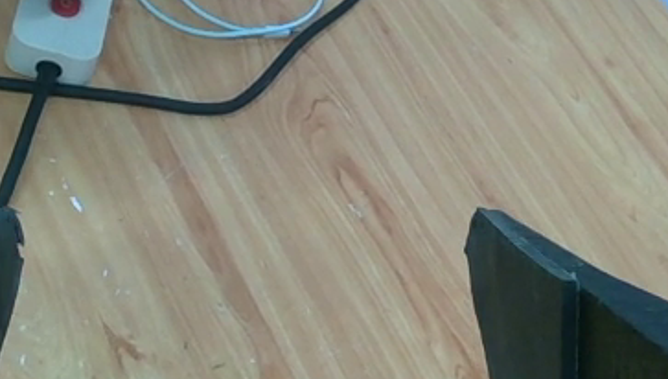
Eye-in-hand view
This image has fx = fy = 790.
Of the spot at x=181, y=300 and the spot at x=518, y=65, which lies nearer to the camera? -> spot at x=181, y=300
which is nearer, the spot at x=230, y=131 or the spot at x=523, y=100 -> spot at x=230, y=131
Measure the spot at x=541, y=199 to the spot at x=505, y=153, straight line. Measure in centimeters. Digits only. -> 4
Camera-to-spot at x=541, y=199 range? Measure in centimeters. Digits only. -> 50
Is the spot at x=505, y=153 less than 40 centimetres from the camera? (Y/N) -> N.
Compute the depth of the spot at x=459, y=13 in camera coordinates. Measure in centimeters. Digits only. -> 55
